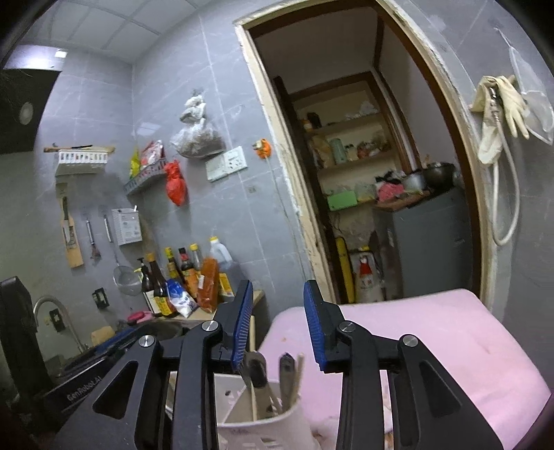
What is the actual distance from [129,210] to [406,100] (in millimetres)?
1895

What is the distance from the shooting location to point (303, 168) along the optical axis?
78.0cm

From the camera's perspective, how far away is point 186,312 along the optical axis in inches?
27.79

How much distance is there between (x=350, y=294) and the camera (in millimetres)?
1642

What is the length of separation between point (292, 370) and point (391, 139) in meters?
2.05

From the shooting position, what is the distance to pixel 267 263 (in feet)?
2.57

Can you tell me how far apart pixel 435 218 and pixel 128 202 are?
1.54 metres

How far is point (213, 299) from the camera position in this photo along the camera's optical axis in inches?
28.09

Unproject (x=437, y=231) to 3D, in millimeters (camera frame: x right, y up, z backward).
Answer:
(837, -4, -865)

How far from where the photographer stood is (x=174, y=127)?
2.678ft

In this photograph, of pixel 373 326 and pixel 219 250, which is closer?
pixel 373 326

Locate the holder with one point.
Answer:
[263,415]

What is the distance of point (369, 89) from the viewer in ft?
5.11

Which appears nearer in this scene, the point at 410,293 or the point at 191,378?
the point at 191,378

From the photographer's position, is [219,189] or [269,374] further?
[219,189]

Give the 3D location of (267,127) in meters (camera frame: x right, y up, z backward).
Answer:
(-0.027, 0.370, -0.698)

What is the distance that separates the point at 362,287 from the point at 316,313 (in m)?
1.68

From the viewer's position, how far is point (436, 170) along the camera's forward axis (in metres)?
0.87
